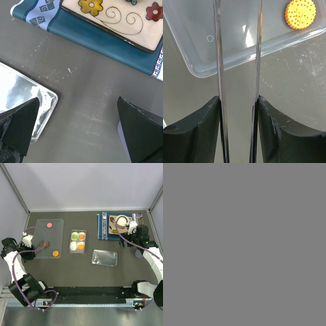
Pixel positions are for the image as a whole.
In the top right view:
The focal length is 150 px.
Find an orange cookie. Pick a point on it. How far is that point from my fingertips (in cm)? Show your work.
Where the fingertips would meet: at (238, 99), depth ≈ 14.9 cm
Orange cookie: at (300, 12), depth ≈ 23.1 cm
Forward = object depth − fingertip depth = 23.1 − 14.9 = 8.2 cm
Right of the fingertips ≈ 9.8 cm
Down from the fingertips ≈ -12.5 cm
Straight-line distance = √(forward² + right² + down²) = √(8.2² + 9.8² + (-12.5)²) = 17.9 cm
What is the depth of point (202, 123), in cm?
8.1
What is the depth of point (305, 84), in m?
0.27
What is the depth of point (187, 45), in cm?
25.2
